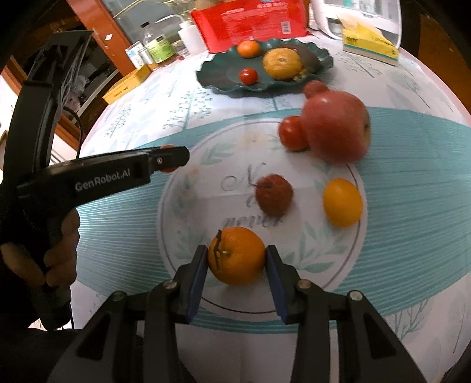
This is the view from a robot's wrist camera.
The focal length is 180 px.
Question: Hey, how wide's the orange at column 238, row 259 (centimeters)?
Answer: 3.6 cm, roughly.

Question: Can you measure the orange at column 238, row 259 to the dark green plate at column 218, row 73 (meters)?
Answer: About 0.319 m apart.

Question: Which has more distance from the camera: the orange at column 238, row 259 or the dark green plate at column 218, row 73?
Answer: The dark green plate is more distant.

